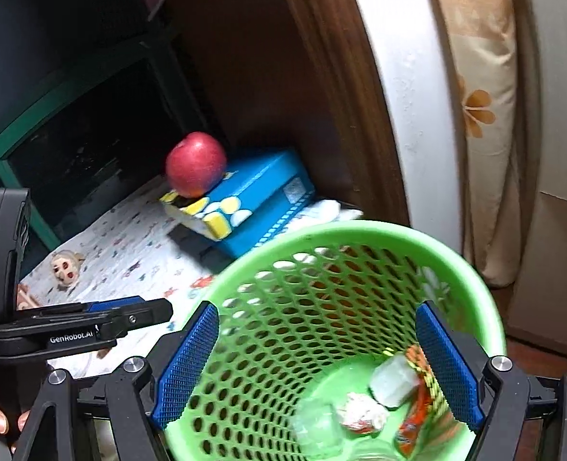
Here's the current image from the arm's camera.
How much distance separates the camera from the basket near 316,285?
approx. 32.7 cm
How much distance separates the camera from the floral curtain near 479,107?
approx. 41.0 cm
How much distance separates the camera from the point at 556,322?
approx. 44.4 cm
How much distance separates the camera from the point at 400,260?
approx. 25.5 cm
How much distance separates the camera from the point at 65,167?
approx. 71.4 cm
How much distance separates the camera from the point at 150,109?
approx. 83.4 cm
